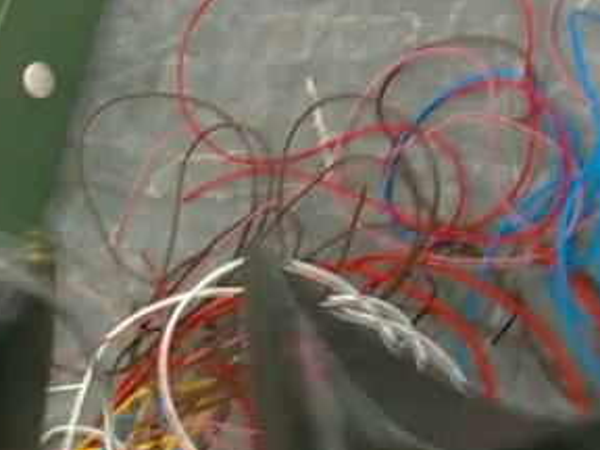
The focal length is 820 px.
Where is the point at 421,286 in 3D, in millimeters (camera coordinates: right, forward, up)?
(46, 331, -23)

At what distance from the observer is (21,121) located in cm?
45.0

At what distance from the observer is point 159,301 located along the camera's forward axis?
396 millimetres

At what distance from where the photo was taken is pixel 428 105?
360mm

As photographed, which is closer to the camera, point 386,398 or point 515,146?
point 386,398

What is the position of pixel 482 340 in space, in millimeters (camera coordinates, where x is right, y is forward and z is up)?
(64, 312, -41)

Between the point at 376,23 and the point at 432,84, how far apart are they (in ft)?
0.161

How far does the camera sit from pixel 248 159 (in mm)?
401

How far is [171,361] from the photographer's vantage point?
0.360m

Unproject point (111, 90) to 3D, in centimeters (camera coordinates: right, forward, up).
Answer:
(-11.3, 47.7, 8.1)

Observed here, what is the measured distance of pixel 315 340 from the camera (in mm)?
99

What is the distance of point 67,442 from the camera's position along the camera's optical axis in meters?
0.383

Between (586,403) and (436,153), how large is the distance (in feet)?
0.372

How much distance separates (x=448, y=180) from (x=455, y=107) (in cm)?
3.4

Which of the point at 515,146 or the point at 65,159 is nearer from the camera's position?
the point at 515,146

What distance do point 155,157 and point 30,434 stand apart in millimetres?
341

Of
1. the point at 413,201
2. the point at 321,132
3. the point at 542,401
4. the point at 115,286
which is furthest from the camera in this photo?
the point at 115,286

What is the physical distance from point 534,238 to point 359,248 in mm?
70

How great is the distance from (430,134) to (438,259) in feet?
0.197

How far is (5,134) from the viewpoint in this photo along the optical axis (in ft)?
1.444

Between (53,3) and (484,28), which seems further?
(53,3)

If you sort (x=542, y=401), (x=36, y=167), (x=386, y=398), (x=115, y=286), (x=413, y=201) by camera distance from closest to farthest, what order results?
1. (x=386, y=398)
2. (x=542, y=401)
3. (x=413, y=201)
4. (x=115, y=286)
5. (x=36, y=167)

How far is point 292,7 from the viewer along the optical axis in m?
0.425
